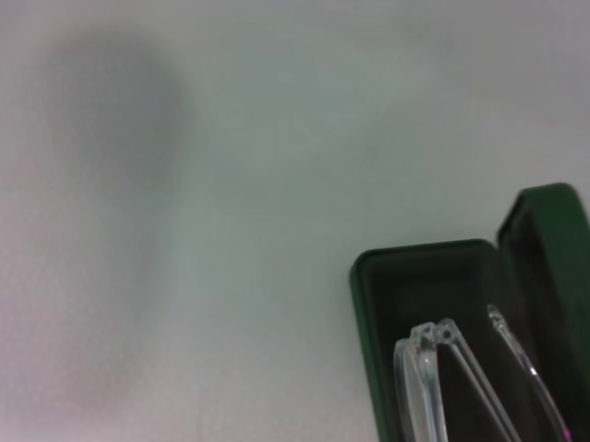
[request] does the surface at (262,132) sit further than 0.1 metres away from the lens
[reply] yep
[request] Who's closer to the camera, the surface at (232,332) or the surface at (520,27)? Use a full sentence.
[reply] Between the surface at (232,332) and the surface at (520,27), the lens is nearest to the surface at (232,332).
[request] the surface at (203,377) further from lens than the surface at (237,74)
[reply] nope
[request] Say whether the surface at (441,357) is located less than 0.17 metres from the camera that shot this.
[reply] nope
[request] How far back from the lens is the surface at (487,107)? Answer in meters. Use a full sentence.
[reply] The distance from the camera to the surface at (487,107) comes out to 0.301 metres.
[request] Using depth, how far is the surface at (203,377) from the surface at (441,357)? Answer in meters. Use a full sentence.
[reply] The actual distance between the surface at (203,377) and the surface at (441,357) is close to 0.102 metres.
